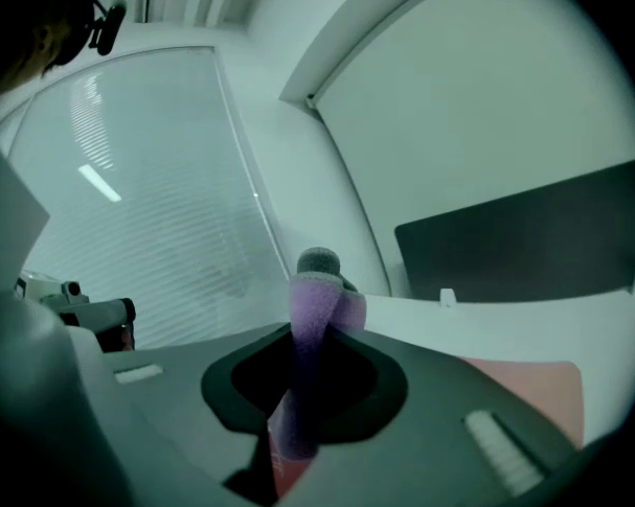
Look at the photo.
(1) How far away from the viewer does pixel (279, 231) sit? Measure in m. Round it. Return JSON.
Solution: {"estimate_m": 0.51}
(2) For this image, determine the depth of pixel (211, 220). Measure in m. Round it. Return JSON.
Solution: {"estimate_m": 0.42}
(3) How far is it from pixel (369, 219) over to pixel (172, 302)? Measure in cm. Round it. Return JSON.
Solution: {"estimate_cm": 79}
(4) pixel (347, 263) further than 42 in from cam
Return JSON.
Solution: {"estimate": false}
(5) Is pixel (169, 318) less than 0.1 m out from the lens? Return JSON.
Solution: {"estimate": false}
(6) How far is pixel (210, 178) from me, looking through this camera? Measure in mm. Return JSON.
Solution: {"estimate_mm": 420}
